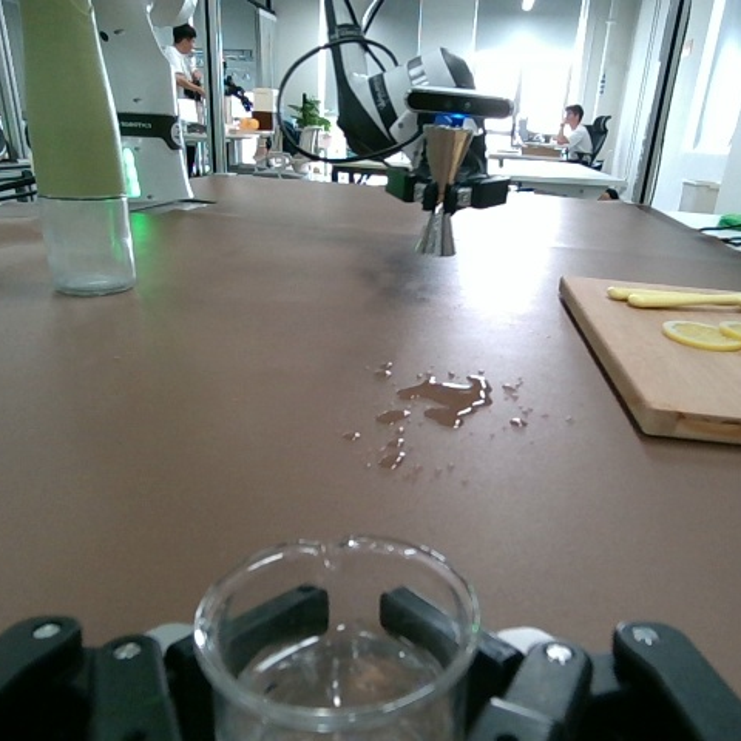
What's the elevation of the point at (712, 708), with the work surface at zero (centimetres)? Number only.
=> 7.5
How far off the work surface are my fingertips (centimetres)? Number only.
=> 3.4
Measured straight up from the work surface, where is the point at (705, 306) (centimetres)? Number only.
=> 1.9
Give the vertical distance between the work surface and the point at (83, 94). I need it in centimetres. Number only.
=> 16.3
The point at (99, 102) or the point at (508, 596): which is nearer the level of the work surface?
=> point at (508, 596)
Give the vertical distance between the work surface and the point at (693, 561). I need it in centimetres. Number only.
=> 0.0
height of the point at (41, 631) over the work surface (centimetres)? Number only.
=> 7.1
